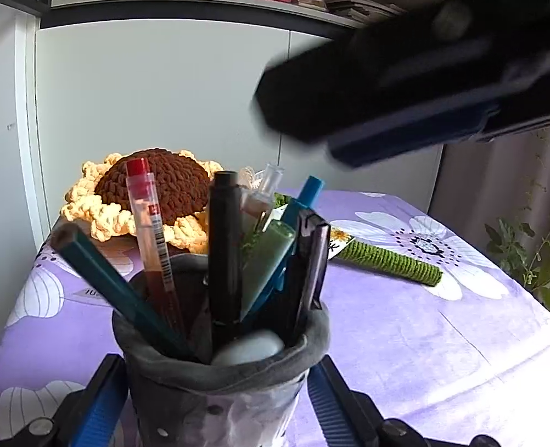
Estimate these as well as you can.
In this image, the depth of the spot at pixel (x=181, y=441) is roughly 8.9 cm.
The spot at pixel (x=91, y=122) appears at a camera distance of 57.3 cm.
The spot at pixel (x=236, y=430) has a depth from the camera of 8.9 cm.
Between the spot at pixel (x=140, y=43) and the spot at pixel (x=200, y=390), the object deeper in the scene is the spot at pixel (x=140, y=43).
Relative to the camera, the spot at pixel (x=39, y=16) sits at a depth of 44.3 cm.
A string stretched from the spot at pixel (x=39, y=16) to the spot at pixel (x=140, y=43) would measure 22.4 cm.
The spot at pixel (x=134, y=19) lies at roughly 52.5 cm from the camera.
